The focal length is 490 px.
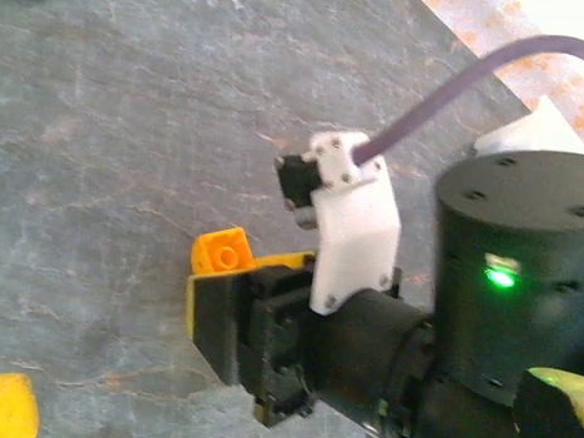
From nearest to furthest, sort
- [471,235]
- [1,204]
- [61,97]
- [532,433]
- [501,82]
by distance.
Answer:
[532,433] → [471,235] → [1,204] → [61,97] → [501,82]

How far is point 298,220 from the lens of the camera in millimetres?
221

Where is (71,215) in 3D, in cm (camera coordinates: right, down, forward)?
(-12.3, -0.2, 26.7)

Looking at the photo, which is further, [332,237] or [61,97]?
[61,97]

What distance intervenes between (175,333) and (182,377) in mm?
25

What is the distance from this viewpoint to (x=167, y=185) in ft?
1.013

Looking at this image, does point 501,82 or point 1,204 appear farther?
point 501,82

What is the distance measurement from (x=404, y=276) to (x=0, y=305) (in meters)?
0.302

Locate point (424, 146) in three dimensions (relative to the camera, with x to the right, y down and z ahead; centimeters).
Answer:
(13.2, -7.2, 49.5)

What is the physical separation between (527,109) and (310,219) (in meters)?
0.565

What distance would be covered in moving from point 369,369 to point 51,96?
9.14 inches

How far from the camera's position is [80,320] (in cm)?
25.4

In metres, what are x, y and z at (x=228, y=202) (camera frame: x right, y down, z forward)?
(-0.043, -0.011, 0.333)

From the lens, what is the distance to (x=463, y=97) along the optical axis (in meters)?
0.571

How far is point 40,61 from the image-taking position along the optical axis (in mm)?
281

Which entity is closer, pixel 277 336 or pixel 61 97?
pixel 277 336

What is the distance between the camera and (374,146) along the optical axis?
0.212 meters

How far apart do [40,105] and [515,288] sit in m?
0.262

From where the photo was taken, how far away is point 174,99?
331mm

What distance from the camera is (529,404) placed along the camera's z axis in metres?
0.090

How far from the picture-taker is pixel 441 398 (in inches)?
6.81

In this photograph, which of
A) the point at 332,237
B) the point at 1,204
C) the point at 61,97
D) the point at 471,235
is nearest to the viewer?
the point at 471,235

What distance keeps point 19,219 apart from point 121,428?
0.402 ft
